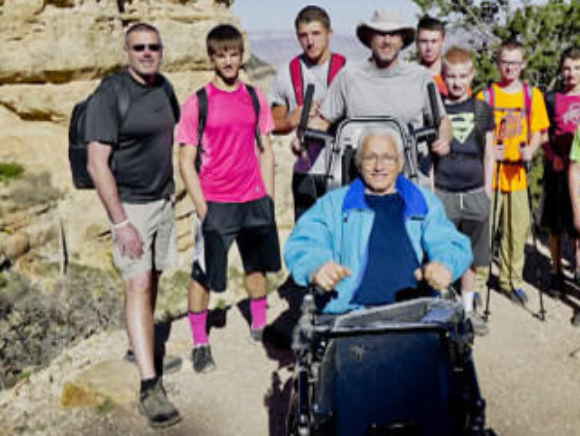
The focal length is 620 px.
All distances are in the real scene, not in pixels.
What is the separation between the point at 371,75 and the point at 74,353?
12.7ft

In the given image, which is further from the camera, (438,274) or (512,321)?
(512,321)

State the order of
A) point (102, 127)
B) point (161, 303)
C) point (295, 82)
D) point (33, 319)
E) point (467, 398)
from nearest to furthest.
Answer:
point (467, 398), point (102, 127), point (295, 82), point (33, 319), point (161, 303)

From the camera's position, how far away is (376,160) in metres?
3.21

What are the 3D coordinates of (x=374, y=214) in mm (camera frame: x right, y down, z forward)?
(475, -23, 3332)

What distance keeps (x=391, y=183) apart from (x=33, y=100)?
1732 centimetres

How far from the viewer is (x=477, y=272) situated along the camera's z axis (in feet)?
19.6

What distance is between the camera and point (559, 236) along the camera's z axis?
6322 mm

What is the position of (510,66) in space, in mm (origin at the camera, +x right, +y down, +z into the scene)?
(2017, -1387, 5274)

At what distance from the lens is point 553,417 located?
4540 millimetres

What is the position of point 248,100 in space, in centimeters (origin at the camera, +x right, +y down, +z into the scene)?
(-29, -92, 485)

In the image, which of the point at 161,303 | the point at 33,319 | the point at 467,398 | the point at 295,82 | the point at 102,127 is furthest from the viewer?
the point at 161,303

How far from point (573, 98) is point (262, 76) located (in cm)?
3306

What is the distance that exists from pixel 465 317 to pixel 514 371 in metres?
2.79

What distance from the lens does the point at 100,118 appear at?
4.28 meters

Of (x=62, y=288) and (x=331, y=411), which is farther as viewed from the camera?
(x=62, y=288)

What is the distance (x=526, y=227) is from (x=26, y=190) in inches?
619

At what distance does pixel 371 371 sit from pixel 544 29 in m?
12.4

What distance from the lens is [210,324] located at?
6555 mm

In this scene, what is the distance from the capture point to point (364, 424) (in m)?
2.59

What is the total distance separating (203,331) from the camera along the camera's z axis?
217 inches

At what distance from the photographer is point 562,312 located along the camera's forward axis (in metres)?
6.10

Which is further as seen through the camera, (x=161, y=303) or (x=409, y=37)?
(x=161, y=303)
